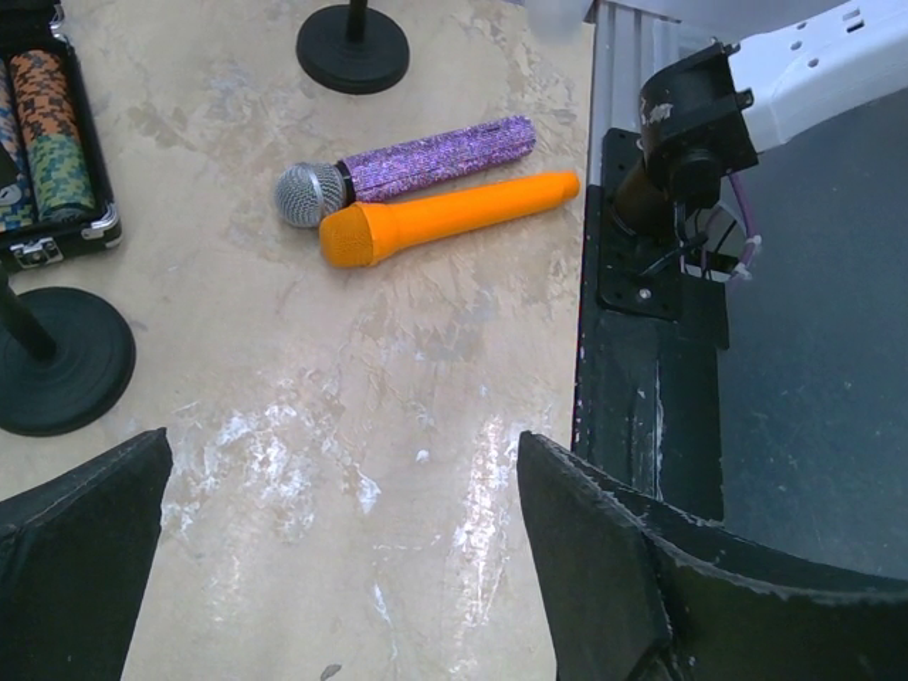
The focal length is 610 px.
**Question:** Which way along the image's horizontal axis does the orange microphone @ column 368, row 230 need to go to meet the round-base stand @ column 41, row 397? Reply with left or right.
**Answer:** left

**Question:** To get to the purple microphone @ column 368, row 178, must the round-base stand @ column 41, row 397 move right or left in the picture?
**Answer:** right

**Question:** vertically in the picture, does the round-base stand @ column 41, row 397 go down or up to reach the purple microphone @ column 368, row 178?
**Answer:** up

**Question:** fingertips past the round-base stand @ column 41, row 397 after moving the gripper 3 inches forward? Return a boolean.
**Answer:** false

